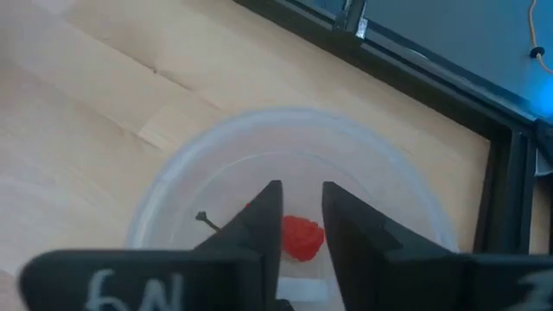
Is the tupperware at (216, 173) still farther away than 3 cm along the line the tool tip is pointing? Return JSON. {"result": true}
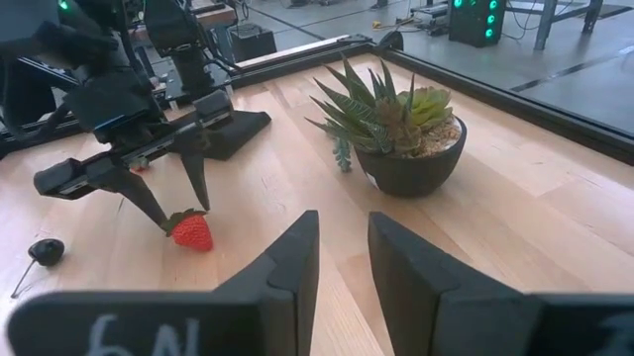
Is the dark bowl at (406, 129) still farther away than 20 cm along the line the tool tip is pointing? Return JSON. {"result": false}
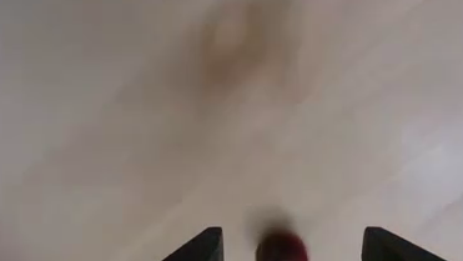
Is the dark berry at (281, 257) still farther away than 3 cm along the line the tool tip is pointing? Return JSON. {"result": true}
